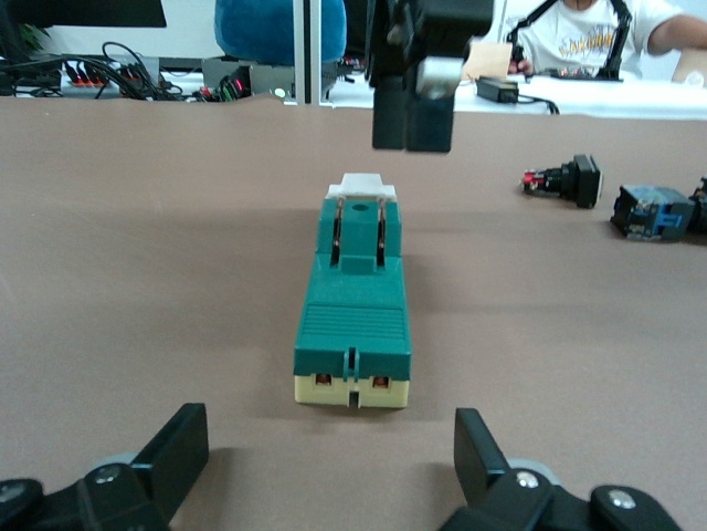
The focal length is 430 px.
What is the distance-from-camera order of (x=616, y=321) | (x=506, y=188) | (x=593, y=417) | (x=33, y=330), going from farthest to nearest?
(x=506, y=188)
(x=616, y=321)
(x=33, y=330)
(x=593, y=417)

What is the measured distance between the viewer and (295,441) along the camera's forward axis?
0.503ft

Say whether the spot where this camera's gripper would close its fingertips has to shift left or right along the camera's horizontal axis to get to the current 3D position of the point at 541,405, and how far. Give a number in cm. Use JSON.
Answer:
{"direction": "right", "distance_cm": 8.5}

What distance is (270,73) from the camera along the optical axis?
0.778 meters

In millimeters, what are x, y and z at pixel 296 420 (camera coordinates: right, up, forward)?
(-23, -57, 161)

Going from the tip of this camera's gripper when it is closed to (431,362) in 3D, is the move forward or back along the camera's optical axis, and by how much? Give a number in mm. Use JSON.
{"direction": "forward", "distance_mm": 27}

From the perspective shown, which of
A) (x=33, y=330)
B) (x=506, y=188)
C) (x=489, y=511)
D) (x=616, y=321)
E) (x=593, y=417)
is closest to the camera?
(x=489, y=511)

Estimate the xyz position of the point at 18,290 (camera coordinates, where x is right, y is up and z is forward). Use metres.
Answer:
(-0.182, -0.011, 0.228)

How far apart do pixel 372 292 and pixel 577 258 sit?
17.1 cm

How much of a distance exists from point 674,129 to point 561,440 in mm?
708

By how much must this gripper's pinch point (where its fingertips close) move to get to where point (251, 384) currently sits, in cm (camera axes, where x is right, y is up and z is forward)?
(-3.3, 1.5, 1.2)

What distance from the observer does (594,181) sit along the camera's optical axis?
351mm

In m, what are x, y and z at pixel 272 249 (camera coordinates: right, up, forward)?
(-0.055, 0.013, 0.278)

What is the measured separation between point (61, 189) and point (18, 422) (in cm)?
26.4

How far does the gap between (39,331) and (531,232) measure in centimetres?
30.6

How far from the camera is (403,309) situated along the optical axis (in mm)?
176

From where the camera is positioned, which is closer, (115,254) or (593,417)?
(593,417)

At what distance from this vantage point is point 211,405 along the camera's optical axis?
0.166 m

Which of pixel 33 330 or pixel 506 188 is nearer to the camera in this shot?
pixel 33 330

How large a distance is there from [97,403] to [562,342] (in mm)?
205

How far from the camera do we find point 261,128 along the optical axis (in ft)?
1.842

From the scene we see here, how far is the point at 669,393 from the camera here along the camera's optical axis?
180mm

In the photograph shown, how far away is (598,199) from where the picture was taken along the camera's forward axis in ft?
1.180

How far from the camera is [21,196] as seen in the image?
1.116ft

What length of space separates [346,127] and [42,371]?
478 mm

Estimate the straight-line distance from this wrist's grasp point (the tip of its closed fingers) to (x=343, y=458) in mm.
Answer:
17

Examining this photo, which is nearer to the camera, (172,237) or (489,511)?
(489,511)
